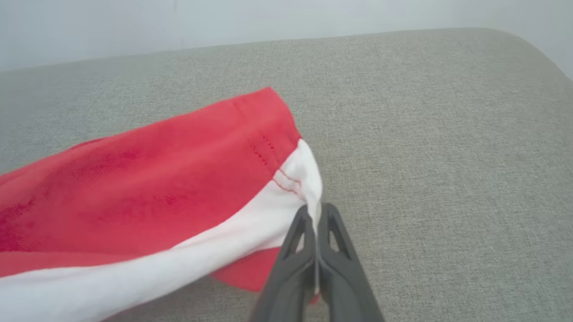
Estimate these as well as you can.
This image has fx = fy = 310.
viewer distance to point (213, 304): 17.9 cm.
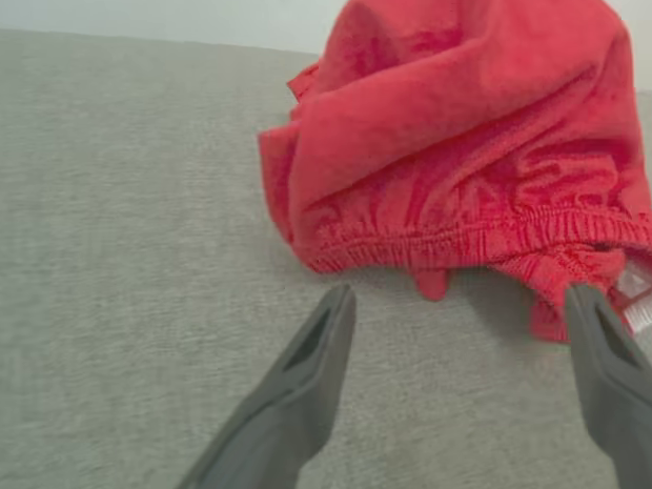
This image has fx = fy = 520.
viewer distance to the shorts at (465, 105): 16.3 cm.
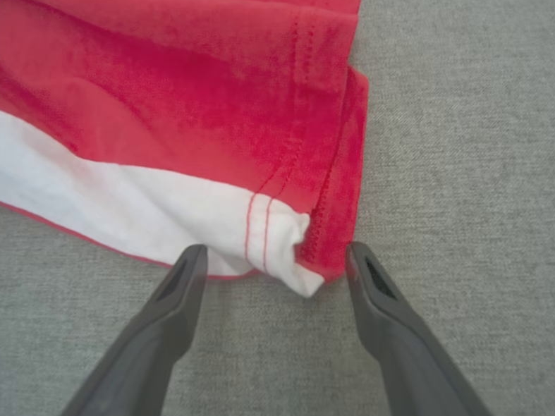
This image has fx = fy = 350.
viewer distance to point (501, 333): 9.7 cm.
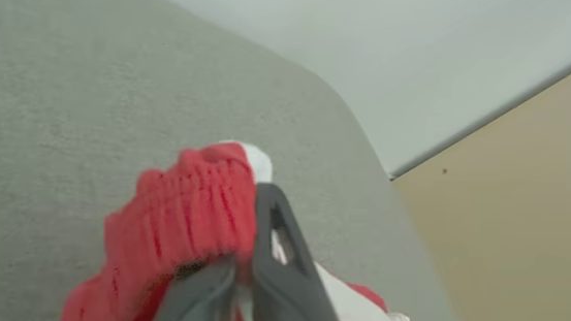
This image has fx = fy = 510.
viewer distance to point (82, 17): 34.2 cm.
